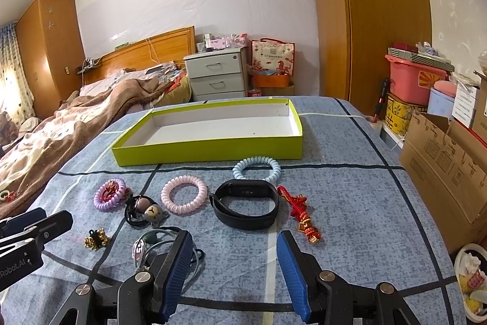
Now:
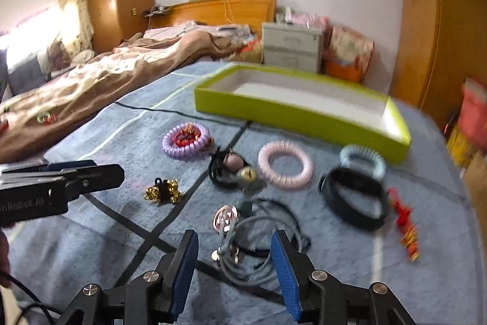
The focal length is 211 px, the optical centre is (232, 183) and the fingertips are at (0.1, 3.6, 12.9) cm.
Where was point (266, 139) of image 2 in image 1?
[170, 176]
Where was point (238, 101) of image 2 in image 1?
[147, 149]
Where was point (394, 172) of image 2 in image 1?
[292, 168]
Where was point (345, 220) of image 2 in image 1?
[236, 226]
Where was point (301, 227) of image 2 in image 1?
[196, 242]
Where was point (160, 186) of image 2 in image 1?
[93, 235]
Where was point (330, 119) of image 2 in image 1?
[225, 140]
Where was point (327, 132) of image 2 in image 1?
[225, 153]
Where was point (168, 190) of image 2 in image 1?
[99, 237]
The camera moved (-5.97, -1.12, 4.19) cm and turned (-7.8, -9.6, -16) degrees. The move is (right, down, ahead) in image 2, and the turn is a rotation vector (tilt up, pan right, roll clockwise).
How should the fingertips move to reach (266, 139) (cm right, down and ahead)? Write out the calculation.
Same point in image 1: (170, 176)
Lens distortion: small
Corrected for the turn = (170, 176) rotated by (7.8, 9.6, 16) degrees = (214, 136)
Shift in x = 214 - 266 = -52 px
Pixels from centre = 214 - 232 = -18 px
Depth = (focal length * move right - pixels from centre * move ahead) / shift = (211 * (-5.97) - (-18) * 4.19) / (-52) = (-1259.67 - (-75.42)) / (-52) = -1184.25 / (-52) = 22.8 cm
Right of the camera ~ 3.7 cm
Down from the camera ~ -4.9 cm
Offset = (right, down, depth) - fingertips = (3.7, -4.9, 22.8) - (0.1, 3.6, 12.9) = (3.6, -8.5, 9.9) cm
Between the fingers? no
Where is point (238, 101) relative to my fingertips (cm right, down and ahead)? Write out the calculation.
Same point in image 1: (147, 149)
Lens distortion: too large to triangulate
Depth ~ 23.5 cm
Right of the camera ~ 0.7 cm
Down from the camera ~ -9.7 cm
Offset = (right, down, depth) - fingertips = (0.7, -9.7, 23.5) - (0.1, 3.6, 12.9) = (0.6, -13.3, 10.6) cm
Between the fingers? no
